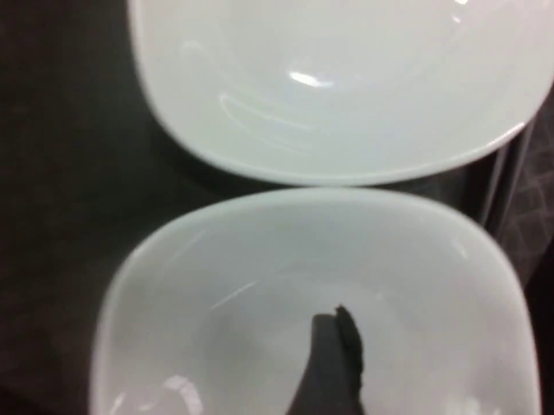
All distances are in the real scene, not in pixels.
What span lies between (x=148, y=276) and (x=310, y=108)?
7.9 centimetres

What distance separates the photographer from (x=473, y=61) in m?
0.169

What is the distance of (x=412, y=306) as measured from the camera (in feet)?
0.579

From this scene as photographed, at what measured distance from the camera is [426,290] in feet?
0.561

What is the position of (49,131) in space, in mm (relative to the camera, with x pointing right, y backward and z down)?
(-88, -202, -29)

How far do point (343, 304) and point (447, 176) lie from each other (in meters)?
0.061

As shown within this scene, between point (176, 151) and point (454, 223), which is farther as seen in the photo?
point (176, 151)

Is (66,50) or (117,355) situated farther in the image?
(66,50)

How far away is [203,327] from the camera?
17.6 centimetres

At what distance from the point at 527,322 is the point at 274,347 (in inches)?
3.18

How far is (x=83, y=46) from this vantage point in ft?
0.668

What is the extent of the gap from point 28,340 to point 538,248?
192 millimetres

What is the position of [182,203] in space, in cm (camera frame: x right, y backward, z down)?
(-3.6, -19.8, -0.2)

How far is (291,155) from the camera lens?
167 millimetres

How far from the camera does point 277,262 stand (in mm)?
178

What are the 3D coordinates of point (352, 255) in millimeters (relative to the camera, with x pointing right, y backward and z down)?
(25, -175, 16)

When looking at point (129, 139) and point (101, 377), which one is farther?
point (129, 139)

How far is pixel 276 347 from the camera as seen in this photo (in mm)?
183

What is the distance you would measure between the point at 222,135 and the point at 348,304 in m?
0.073

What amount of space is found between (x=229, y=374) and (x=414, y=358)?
64 millimetres

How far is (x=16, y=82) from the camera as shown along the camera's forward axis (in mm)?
203
